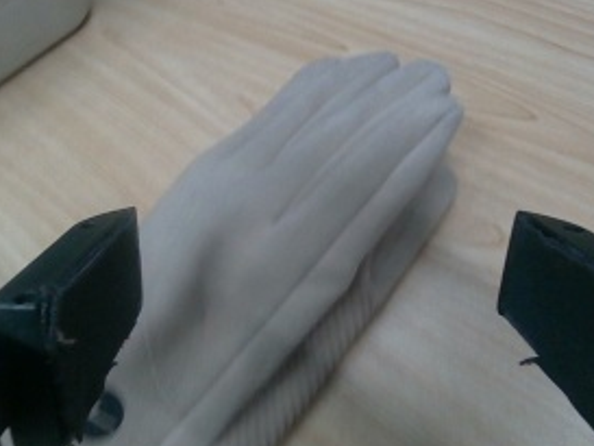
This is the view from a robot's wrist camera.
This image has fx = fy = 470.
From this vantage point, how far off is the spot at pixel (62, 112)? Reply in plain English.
Its depth is about 248 mm.
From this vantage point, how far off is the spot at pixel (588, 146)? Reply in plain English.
Its depth is about 199 mm.
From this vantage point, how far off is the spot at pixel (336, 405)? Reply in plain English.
Its depth is about 156 mm.
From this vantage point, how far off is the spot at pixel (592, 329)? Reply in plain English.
Its depth is about 76 mm.
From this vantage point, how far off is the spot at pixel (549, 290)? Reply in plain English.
Its depth is about 85 mm.
